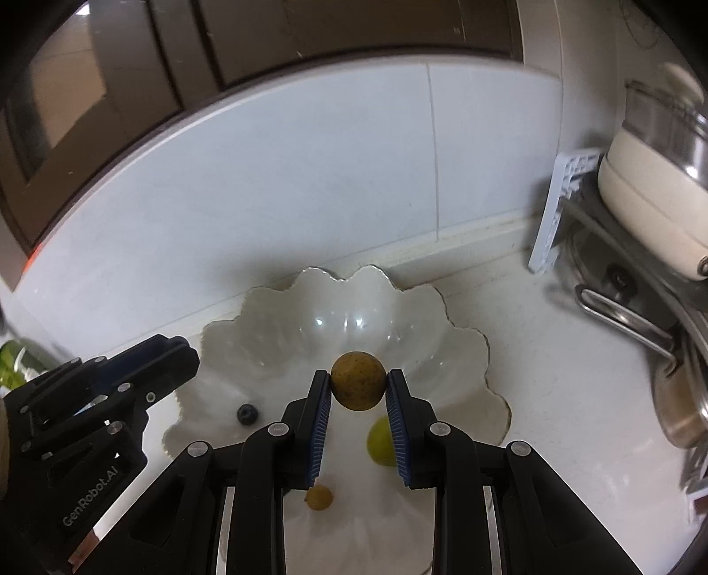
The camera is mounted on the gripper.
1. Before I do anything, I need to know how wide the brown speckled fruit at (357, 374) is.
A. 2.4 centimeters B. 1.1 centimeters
A
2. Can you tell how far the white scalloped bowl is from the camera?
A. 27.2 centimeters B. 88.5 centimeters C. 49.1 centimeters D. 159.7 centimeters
A
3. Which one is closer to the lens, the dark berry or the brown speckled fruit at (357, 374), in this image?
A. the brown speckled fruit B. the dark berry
A
